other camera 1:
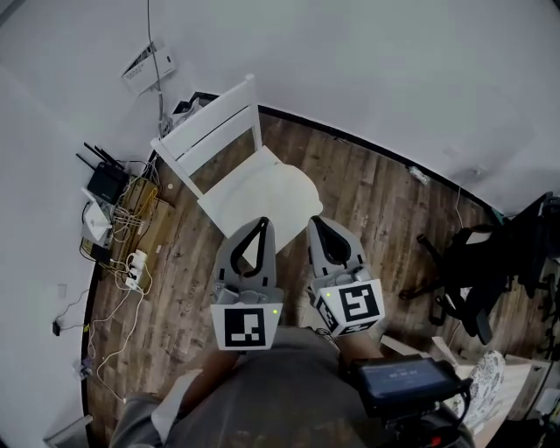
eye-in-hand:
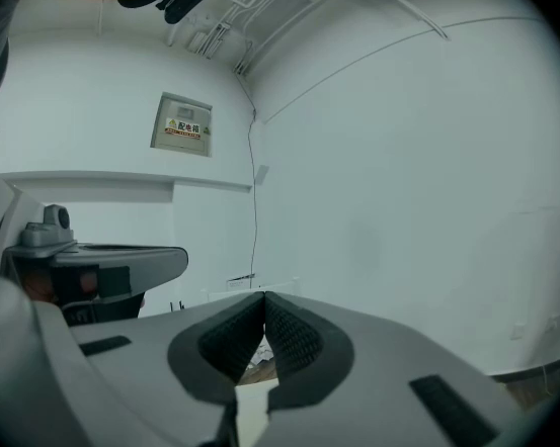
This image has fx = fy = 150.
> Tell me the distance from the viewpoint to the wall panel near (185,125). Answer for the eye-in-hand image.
~35.9 inches
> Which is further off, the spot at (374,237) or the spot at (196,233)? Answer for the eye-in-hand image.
the spot at (196,233)
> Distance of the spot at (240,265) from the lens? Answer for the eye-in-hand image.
~46.3 inches
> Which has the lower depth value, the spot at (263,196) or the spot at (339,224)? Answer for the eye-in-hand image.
the spot at (339,224)
